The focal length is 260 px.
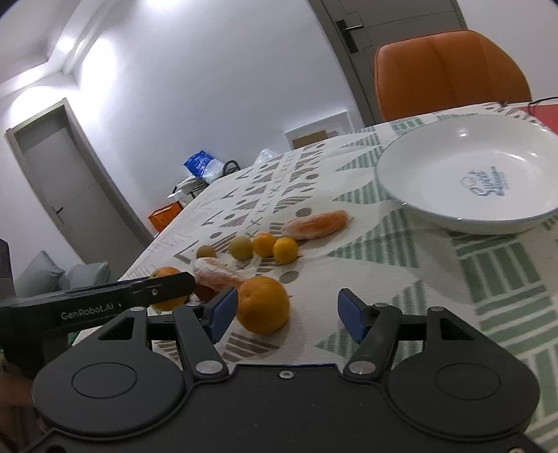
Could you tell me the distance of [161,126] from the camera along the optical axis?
6.303ft

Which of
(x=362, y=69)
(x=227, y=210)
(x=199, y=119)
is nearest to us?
(x=227, y=210)

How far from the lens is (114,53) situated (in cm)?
152.8

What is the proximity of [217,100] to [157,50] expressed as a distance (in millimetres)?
703

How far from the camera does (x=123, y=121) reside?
1959 millimetres

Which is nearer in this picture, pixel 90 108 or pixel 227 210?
pixel 227 210

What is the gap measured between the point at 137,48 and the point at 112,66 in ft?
1.227

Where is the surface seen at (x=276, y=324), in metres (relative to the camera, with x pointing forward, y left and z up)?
(0.169, 0.007, -0.065)

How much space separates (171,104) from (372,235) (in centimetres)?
211.3

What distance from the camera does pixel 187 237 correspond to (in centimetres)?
39.9

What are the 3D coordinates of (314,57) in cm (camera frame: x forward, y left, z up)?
(135.4, -17.2, 107.2)

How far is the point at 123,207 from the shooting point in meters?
2.386

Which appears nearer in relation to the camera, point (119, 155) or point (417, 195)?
point (417, 195)

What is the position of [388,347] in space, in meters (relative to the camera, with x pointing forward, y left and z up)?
(0.065, -0.029, -0.033)

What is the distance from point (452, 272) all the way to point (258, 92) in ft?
5.772

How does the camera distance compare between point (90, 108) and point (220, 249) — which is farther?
point (90, 108)

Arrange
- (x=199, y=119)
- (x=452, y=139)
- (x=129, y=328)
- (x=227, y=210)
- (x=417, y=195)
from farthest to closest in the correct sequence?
(x=199, y=119)
(x=227, y=210)
(x=452, y=139)
(x=417, y=195)
(x=129, y=328)

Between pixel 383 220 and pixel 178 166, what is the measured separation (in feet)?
7.407

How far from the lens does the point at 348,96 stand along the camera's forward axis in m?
1.457

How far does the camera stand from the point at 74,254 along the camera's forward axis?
1.870m

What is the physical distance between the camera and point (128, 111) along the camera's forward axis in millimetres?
1882

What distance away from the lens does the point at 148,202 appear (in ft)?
8.301

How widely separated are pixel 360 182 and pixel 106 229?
279.5cm
